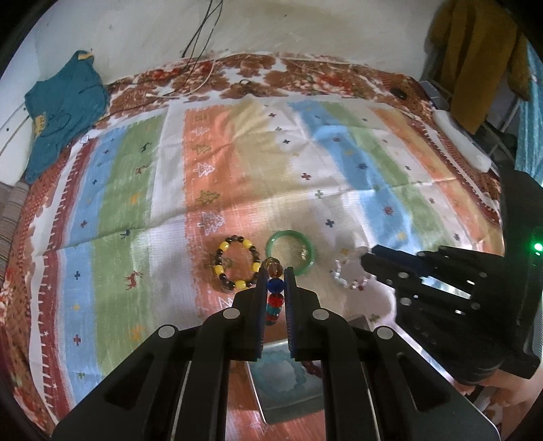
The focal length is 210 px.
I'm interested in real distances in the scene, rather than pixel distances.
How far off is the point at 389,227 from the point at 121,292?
47.6cm

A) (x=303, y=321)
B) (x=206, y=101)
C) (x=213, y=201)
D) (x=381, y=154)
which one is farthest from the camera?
(x=206, y=101)

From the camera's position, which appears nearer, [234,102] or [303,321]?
[303,321]

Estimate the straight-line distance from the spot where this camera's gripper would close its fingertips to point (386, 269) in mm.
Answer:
89

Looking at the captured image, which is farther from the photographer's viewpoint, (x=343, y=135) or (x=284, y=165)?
(x=343, y=135)

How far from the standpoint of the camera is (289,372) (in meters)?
0.214

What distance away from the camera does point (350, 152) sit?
461 millimetres

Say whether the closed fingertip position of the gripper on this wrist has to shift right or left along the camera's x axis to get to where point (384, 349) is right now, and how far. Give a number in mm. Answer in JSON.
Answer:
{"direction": "right", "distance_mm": 37}

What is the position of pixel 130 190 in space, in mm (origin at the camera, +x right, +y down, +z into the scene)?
(-284, -66, 334)

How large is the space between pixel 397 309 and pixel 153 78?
3.191ft

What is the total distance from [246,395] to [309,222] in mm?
280

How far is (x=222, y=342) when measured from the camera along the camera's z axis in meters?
0.062

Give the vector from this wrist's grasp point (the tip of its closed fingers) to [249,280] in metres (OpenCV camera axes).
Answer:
(-0.036, 0.044, 0.152)

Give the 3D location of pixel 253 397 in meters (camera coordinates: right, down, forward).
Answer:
(-0.027, 0.214, 0.191)

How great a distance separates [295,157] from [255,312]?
387 millimetres

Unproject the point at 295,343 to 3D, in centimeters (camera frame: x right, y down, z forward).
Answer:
(0.7, 4.3, 6.6)

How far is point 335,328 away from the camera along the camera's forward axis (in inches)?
2.71

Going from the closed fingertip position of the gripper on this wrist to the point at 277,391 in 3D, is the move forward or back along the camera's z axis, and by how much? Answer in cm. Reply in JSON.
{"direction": "forward", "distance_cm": 6.7}

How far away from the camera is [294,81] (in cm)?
66.1

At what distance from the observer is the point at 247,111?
503 millimetres

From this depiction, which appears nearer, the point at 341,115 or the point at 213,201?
the point at 213,201

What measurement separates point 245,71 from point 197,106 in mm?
302

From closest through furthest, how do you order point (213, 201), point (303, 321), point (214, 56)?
1. point (303, 321)
2. point (213, 201)
3. point (214, 56)

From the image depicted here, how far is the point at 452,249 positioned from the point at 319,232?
0.718ft

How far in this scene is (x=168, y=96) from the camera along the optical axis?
54.1cm

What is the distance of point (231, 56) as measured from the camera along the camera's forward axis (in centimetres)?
65.4

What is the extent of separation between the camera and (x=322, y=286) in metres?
0.291
